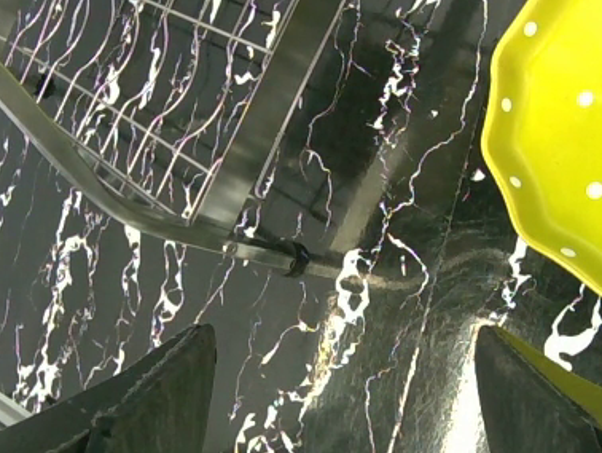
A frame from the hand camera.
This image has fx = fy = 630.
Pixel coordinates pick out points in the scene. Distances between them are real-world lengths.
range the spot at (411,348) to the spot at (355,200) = 0.10 meters
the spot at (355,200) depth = 0.38 meters
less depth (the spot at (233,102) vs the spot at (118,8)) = the spot at (233,102)
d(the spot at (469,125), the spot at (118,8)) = 0.38 meters
